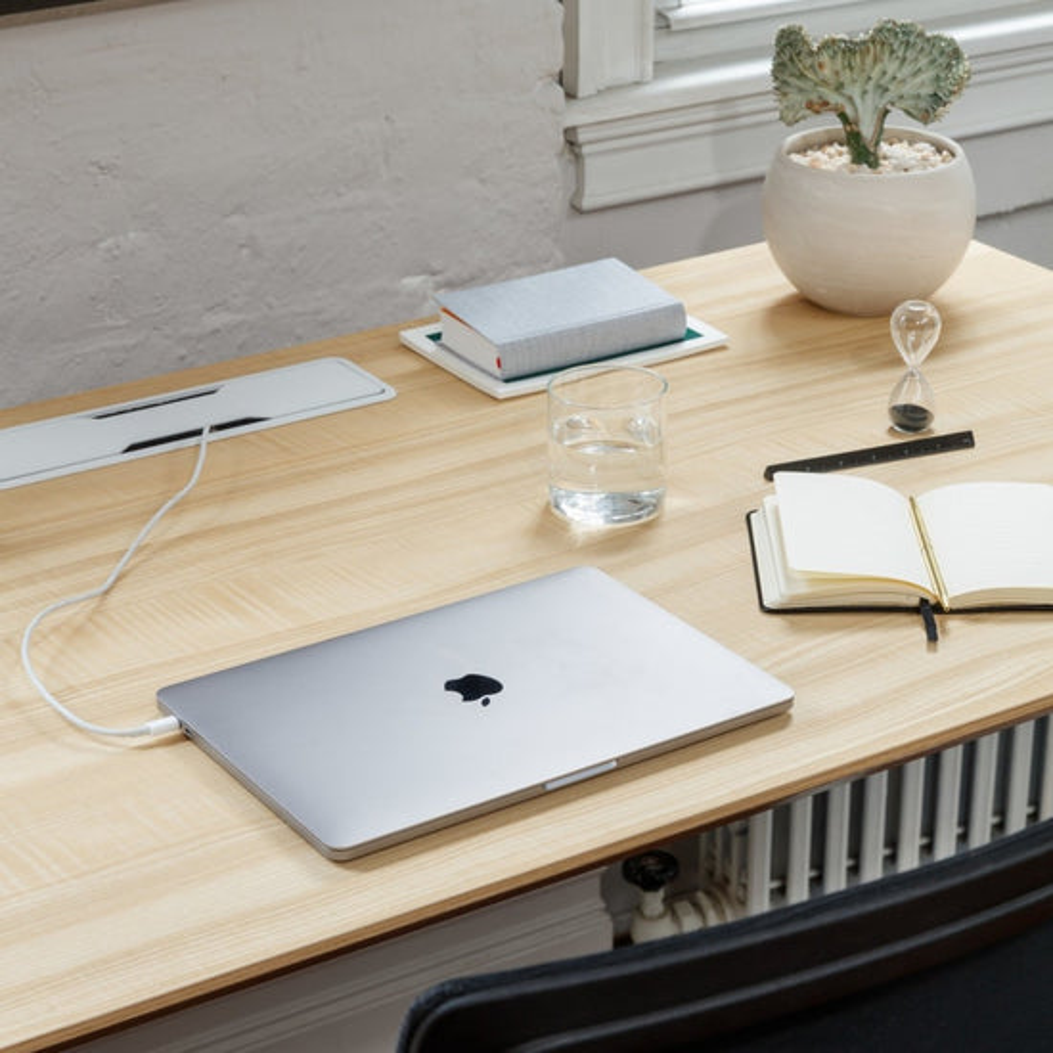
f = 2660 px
Q: I need the length of the laptop lid. [m]
A: 0.33 metres
Q: 0.031 metres of clearance, enough for the clear drinking glass?
A: no
Q: Planning a pinch grasp on the white ceramic planter: how wide is it? [m]
A: 0.16 metres
Q: What's the depth of the laptop lid in this frame? [m]
A: 1.51 metres
Q: Which is farther from the spot the photo was taken from, the white book under stack near (558, 328) or the cream notebook page near (849, 529)?
A: the white book under stack
